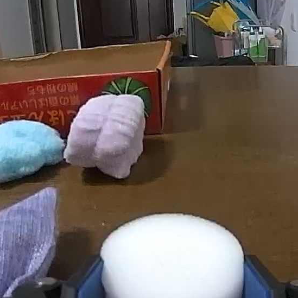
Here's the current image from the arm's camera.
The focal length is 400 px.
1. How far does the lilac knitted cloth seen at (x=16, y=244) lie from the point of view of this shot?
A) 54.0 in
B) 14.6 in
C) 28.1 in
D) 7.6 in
D)
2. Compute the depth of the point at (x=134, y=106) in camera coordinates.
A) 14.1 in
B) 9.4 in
A)
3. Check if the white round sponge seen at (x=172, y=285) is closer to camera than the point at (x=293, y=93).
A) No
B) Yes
B)
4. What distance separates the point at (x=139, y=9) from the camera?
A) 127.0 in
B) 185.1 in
B)
